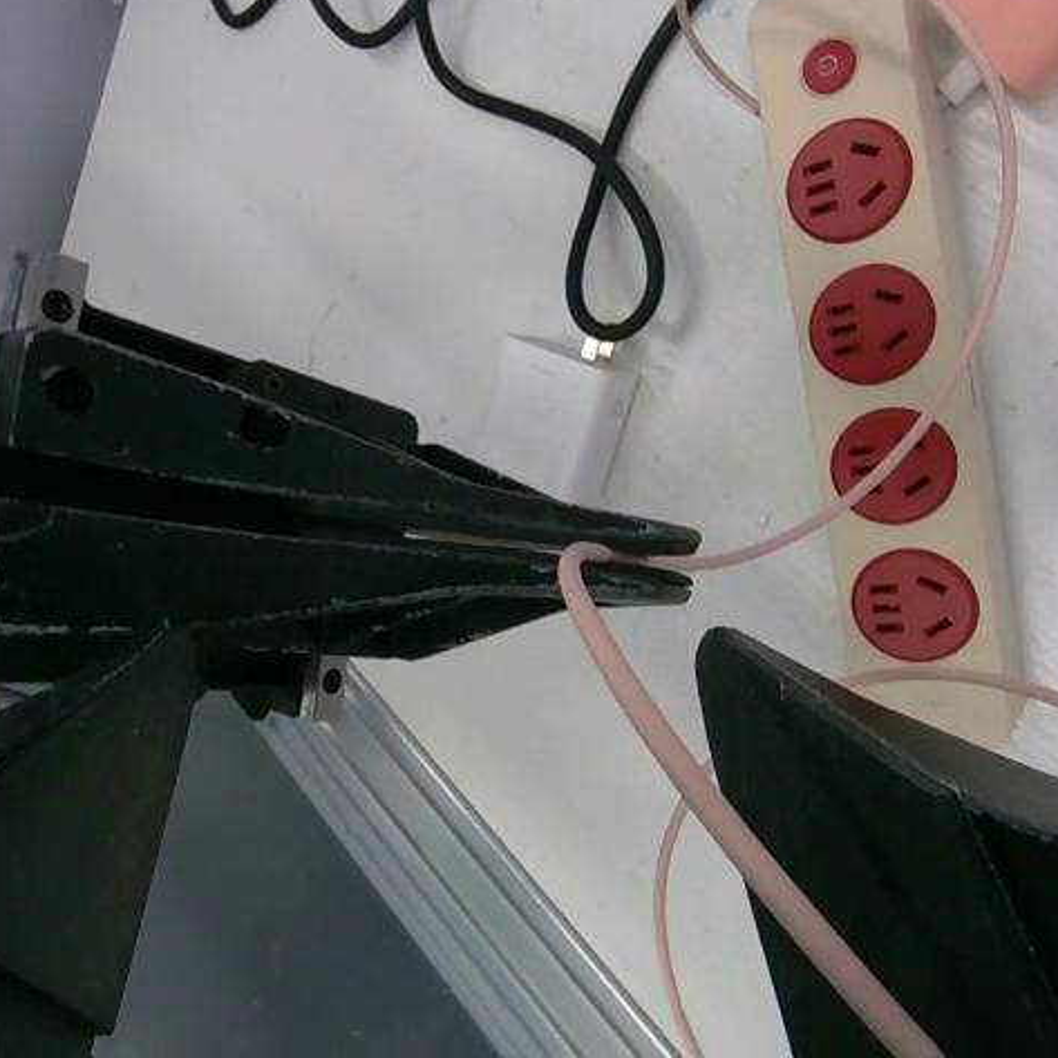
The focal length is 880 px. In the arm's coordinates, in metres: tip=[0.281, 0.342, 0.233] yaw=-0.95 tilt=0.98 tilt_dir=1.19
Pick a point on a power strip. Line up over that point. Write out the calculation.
Power strip: at (842, 63)
Going straight down, the gripper lands at: (812, 539)
Gap right in the image ≈ 0.010 m
Gap up in the image ≈ 0.148 m
Image right, in the arm's axes = (cos(yaw), sin(yaw)) = (cos(-0.95), sin(-0.95)) = (0.582, -0.813)
Image up, in the arm's axes = (-sin(yaw), cos(yaw)) = (0.813, 0.582)
Move = gap right × image right + gap up × image up = 0.010 × (0.582, -0.813) + 0.148 × (0.813, 0.582) = (0.126, 0.078) m
Target = tip + move = (0.281, 0.342) + (0.126, 0.078) = (0.407, 0.420) m
Distance to move = √(0.126² + 0.078²) = 0.148 m
Lined up to begin with (within 0.02 m)? 0.148 ≥ 0.02, so no
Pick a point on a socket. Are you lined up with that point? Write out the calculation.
Socket: at (875, 318)
Going straight down, the gripper lands at: (812, 539)
Gap right in the image ≈ 0.022 m
Gap up in the image ≈ 0.072 m
Image right, in the arm's axes = (cos(yaw), sin(yaw)) = (cos(-0.95), sin(-0.95)) = (0.582, -0.813)
Image up, in the arm's axes = (-sin(yaw), cos(yaw)) = (0.813, 0.582)
Move = gap right × image right + gap up × image up = 0.022 × (0.582, -0.813) + 0.072 × (0.813, 0.582) = (0.071, 0.024) m
Target = tip + move = (0.281, 0.342) + (0.071, 0.024) = (0.352, 0.366) m
Distance to move = √(0.071² + 0.024²) = 0.075 m
Lined up (within 0.02 m)? 0.075 ≥ 0.02, so no
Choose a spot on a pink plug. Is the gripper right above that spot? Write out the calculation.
Pink plug: at (1041, 30)
Going straight down, the gripper lands at: (812, 539)
Gap right in the image ≈ 0.060 m
Gap up in the image ≈ 0.146 m
Image right, in the arm's axes = (cos(yaw), sin(yaw)) = (cos(-0.95), sin(-0.95)) = (0.582, -0.813)
Image up, in the arm's axes = (-sin(yaw), cos(yaw)) = (0.813, 0.582)
Move = gap right × image right + gap up × image up = 0.060 × (0.582, -0.813) + 0.146 × (0.813, 0.582) = (0.154, 0.036) m
Target = tip + move = (0.281, 0.342) + (0.154, 0.036) = (0.435, 0.378) m
Distance to move = √(0.154² + 0.036²) = 0.158 m
Lined up (within 0.02 m)? 0.158 ≥ 0.02, so no
